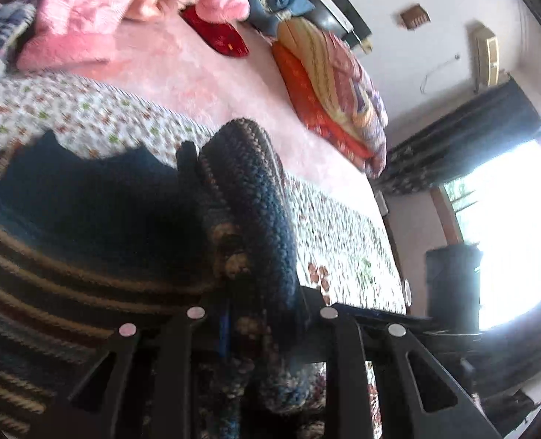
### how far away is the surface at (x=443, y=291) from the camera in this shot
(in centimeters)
16.3 cm

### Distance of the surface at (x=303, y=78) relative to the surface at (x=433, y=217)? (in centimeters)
218.3 cm

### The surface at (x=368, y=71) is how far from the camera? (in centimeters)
162.1 cm

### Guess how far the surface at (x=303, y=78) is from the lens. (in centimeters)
62.7 cm

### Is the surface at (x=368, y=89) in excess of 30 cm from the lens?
yes

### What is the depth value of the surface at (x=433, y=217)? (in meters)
1.984 m

